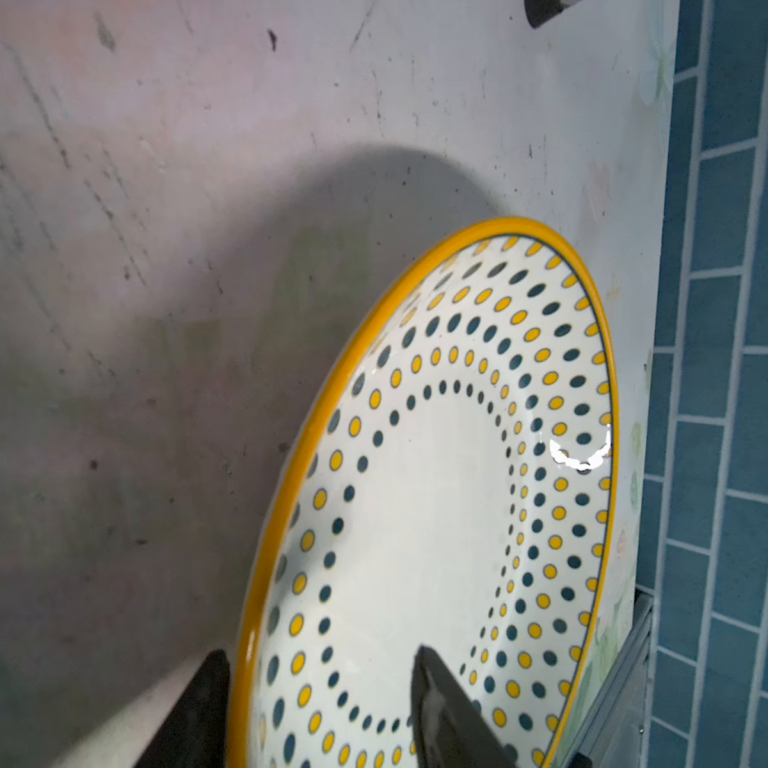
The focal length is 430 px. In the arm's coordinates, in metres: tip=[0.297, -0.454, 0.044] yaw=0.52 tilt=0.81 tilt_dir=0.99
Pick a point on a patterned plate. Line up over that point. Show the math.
Patterned plate: pixel (434, 537)
Spot straight below the gripper: (269, 615)
Gap right in the picture ≈ 0.079 m
Gap up in the picture ≈ -0.005 m (measured in the arm's xy plane; from this camera angle, the point appears above the landing spot)
Picture right, in the arm's axes = (cos(yaw), sin(yaw)) = (cos(0.52), sin(0.52)) = (0.868, 0.497)
Picture up, in the arm's axes = (-sin(yaw), cos(yaw)) = (-0.497, 0.868)
Move = gap right * picture right + gap up * picture up = 0.079 * (0.868, 0.497) + (-0.005) * (-0.497, 0.868) = (0.071, 0.035) m
Goal = tip + move = (0.297, -0.454) + (0.071, 0.035) = (0.368, -0.419) m
Distance to move = sqrt(0.071^2 + 0.035^2) = 0.079 m
Lined up before moving (within 0.02 m)? 0.079 >= 0.02, so no
